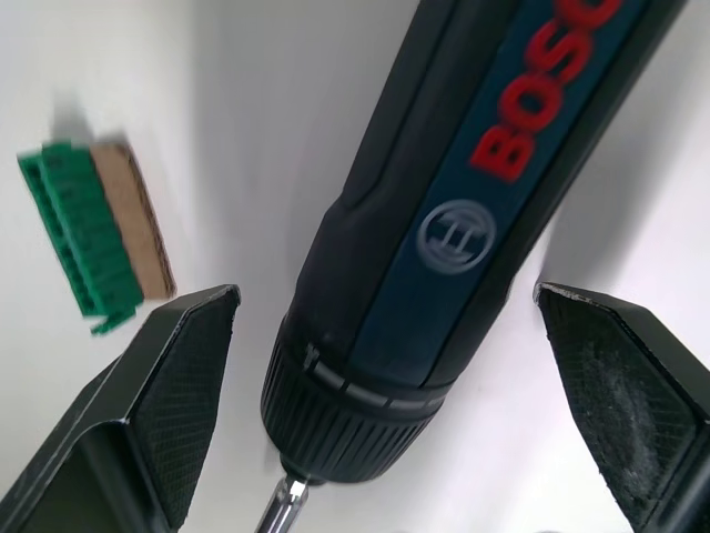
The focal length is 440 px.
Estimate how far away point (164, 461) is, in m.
0.065
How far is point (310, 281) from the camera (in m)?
0.089
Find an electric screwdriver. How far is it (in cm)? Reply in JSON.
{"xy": [504, 91], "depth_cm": 6.6}
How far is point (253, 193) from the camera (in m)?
0.111
